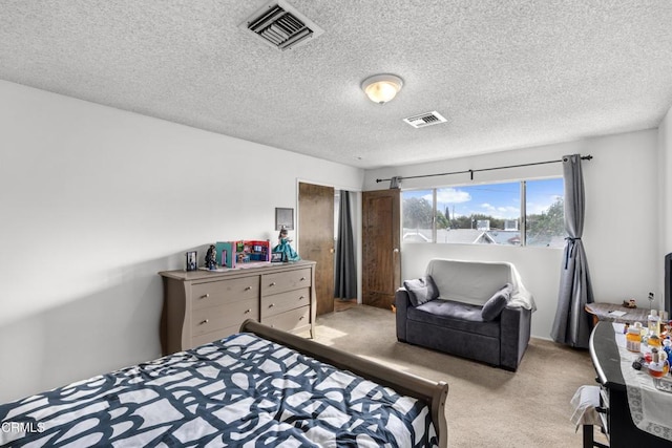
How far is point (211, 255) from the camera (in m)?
3.244
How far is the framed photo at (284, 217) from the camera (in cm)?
431.2
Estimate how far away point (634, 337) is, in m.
1.714
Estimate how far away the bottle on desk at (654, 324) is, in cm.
182.4
